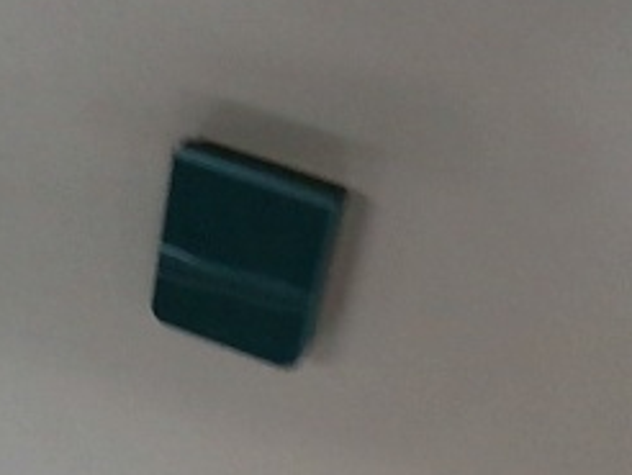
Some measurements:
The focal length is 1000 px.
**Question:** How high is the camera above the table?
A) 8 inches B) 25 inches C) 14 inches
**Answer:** C)

